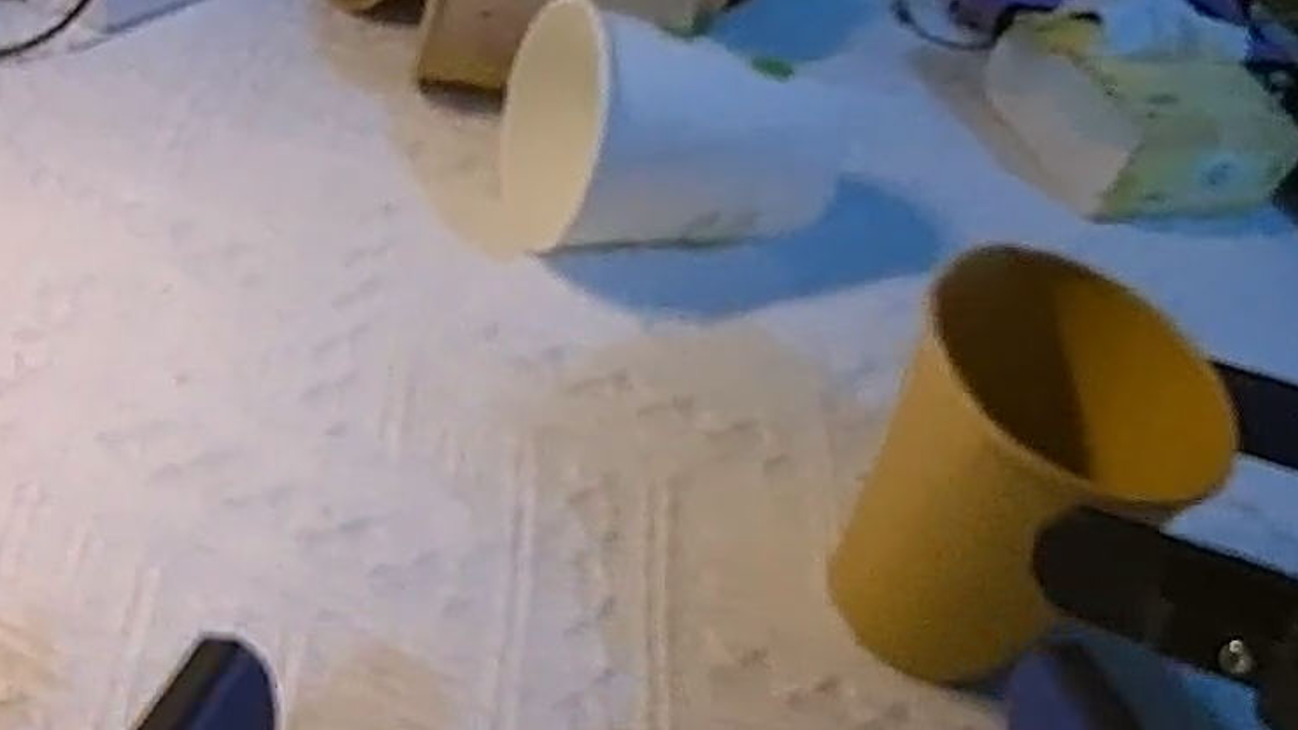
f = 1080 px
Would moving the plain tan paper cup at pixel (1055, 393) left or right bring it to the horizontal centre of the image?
left

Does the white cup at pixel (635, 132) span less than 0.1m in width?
yes

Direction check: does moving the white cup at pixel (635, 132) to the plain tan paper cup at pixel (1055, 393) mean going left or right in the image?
right

